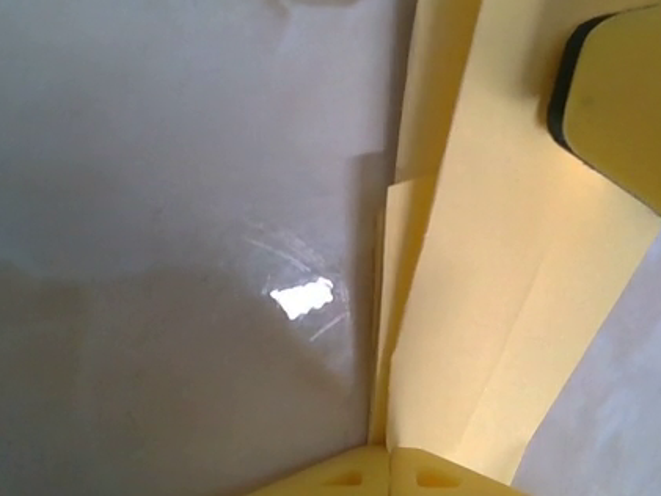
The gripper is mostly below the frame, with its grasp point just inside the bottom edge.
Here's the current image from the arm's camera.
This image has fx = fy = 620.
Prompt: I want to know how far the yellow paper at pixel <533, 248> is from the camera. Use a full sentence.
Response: Along the camera's viewing axis, the yellow paper at pixel <533, 248> is 10.0 cm out.

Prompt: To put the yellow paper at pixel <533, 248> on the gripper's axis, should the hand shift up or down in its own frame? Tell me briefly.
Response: It's up in the gripper's frame.

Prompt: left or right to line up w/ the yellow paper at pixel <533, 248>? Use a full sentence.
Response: From the hand's current position, the yellow paper at pixel <533, 248> is to the right.

